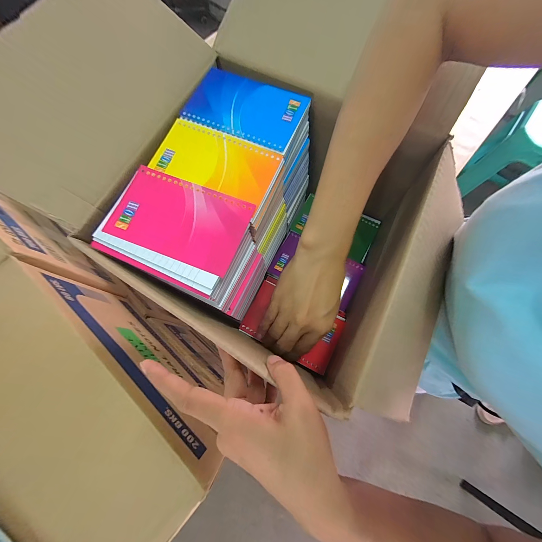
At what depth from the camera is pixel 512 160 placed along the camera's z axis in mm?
1088

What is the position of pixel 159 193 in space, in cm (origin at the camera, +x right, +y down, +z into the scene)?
(-11.2, -7.8, 24.7)

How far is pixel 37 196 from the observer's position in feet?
0.725

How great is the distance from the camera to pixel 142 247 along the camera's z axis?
229mm

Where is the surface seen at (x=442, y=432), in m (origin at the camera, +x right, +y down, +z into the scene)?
(0.872, 0.821, 1.252)

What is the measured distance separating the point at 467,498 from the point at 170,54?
195.2 centimetres

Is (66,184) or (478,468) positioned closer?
(66,184)

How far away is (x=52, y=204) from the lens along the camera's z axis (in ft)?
0.737

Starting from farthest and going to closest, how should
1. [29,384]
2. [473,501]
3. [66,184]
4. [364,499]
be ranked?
1. [473,501]
2. [29,384]
3. [66,184]
4. [364,499]

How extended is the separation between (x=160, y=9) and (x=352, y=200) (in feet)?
1.021

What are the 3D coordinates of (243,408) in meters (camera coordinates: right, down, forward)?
(-0.019, 0.095, 0.171)

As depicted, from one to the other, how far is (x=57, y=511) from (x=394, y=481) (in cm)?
154.8

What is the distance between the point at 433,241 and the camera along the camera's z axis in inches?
9.97

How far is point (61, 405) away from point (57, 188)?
272 millimetres

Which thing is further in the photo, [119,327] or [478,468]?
[478,468]

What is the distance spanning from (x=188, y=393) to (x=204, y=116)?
281 mm

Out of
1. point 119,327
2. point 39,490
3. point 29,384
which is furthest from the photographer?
point 119,327

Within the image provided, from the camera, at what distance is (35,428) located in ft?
0.975

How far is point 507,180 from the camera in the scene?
1.530m

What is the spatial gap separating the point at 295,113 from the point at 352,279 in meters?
0.232

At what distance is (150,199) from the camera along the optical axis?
0.245m

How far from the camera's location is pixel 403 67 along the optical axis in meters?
0.195

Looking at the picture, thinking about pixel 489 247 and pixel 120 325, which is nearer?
pixel 489 247
